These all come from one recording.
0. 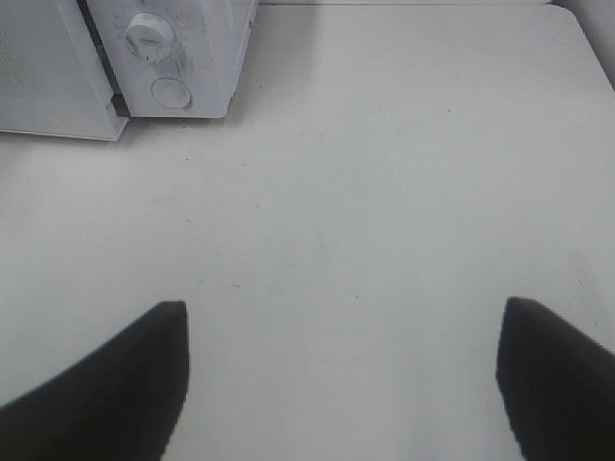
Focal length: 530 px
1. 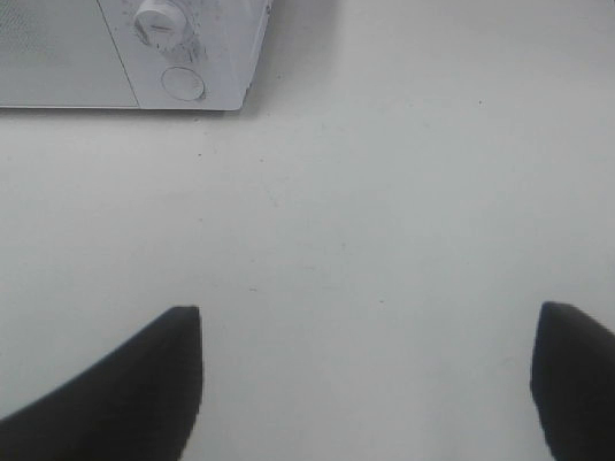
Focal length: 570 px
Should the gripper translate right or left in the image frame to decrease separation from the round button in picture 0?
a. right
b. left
b
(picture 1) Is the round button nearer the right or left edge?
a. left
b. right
a
